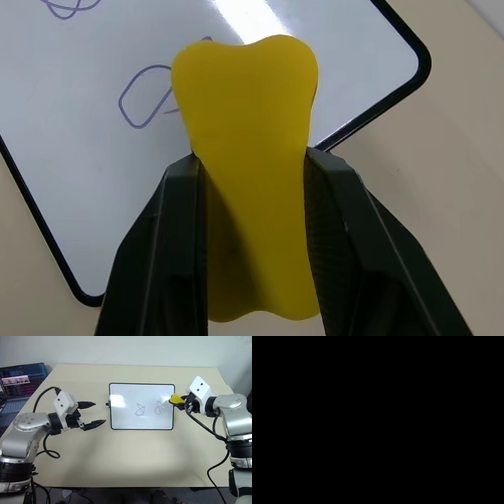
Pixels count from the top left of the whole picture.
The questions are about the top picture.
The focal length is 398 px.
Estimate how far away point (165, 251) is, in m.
0.065
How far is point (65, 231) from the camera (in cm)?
20.3
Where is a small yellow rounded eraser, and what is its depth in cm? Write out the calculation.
Pixel: (248, 209)
Edge pixels: (243, 44), (250, 310)
Span in pixels = √((250 - 243)² + (310 - 44)²) = 266 px
Real span ≈ 6.4 cm
Depth = focal length · real span / span in pixels = 398 · 6.4 / 266 = 9.6 cm
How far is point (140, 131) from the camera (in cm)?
19.9
